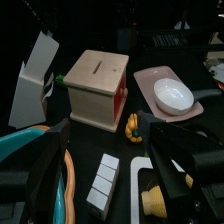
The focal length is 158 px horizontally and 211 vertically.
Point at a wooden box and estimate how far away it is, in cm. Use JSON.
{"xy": [97, 88], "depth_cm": 35.2}
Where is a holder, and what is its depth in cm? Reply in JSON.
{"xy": [29, 102], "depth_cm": 39.2}
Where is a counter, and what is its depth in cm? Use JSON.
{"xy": [140, 59], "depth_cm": 61.1}
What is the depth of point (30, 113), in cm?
40.7
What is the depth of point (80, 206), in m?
0.296
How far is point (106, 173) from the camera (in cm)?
29.7
